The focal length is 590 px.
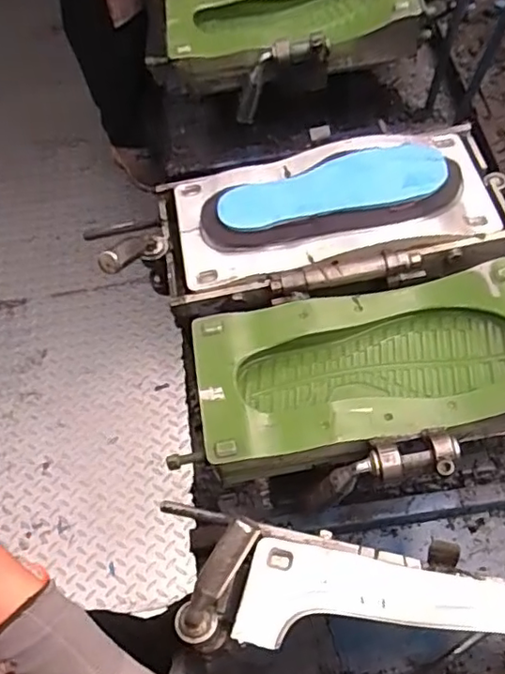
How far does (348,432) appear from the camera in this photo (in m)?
0.53

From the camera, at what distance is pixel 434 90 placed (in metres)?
0.99

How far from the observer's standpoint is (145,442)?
1.48m

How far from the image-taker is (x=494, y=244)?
64.3 centimetres

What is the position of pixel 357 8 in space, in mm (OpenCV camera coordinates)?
(155, -463, 924)

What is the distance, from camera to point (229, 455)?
1.739ft

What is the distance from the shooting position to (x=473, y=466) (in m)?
0.65

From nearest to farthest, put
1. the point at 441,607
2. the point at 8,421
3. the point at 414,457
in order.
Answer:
the point at 441,607 < the point at 414,457 < the point at 8,421

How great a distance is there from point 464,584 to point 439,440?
123mm

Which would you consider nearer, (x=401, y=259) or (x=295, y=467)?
(x=295, y=467)

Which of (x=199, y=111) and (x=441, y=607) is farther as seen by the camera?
(x=199, y=111)

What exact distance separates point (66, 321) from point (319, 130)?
3.848 feet

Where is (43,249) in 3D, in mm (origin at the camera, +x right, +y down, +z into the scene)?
(-637, -252, 1923)

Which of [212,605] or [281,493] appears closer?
[212,605]

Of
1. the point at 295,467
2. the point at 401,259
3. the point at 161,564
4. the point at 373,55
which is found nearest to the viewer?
the point at 295,467

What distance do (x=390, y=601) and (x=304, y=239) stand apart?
15.24 inches

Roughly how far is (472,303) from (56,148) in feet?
6.11

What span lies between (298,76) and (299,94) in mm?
41

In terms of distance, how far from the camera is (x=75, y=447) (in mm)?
1506

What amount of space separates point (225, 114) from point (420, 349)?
0.66 metres

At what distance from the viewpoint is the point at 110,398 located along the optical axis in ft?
5.15

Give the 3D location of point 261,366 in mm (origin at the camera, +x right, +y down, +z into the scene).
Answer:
(11, 35, 624)

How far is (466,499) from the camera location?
2.011 ft
